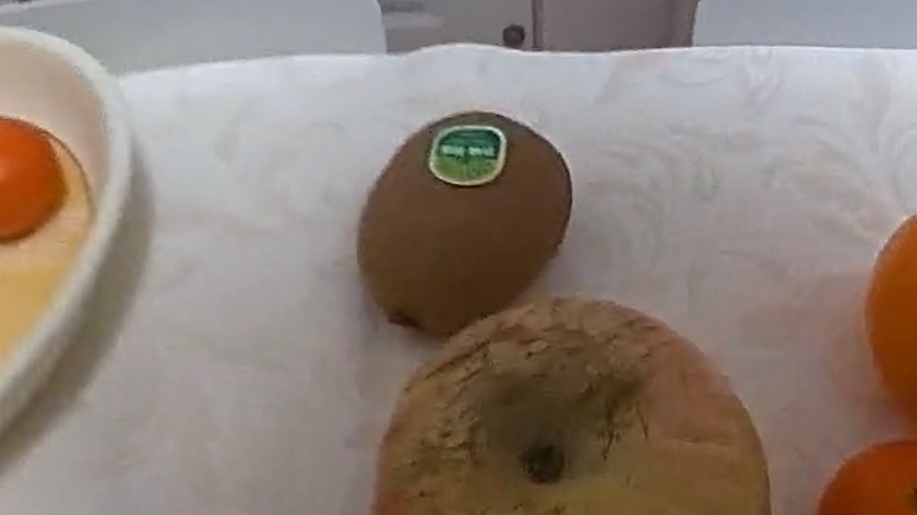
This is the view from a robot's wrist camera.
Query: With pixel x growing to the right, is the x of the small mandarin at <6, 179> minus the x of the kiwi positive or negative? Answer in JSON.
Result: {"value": "negative"}
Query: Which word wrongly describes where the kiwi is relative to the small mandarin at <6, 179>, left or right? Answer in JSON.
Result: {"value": "left"}
